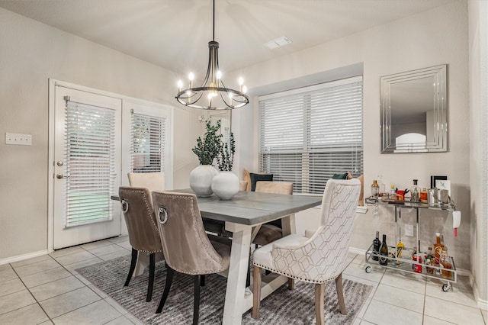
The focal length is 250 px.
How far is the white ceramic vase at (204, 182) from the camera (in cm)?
234.2
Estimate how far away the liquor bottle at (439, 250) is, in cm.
235.2
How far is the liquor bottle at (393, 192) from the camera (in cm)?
271.1
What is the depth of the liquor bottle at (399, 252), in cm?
264.3
